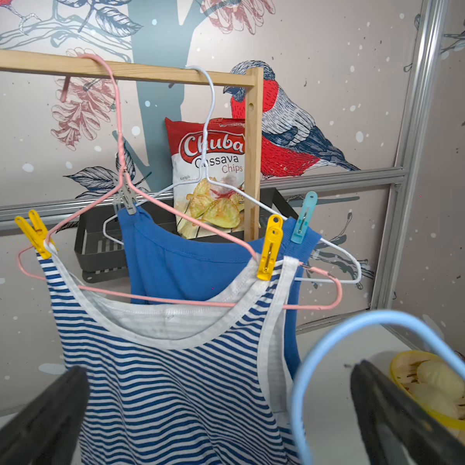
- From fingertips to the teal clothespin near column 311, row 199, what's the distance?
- 22.9 centimetres away.
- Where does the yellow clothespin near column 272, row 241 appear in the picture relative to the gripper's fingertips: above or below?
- In the picture, the yellow clothespin near column 272, row 241 is above the gripper's fingertips.
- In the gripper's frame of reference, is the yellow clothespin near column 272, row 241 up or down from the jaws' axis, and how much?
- Go 2.1 centimetres down.
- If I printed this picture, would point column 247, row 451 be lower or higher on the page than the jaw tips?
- Point column 247, row 451 is lower in the picture.
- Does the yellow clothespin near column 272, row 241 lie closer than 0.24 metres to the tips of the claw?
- Yep.
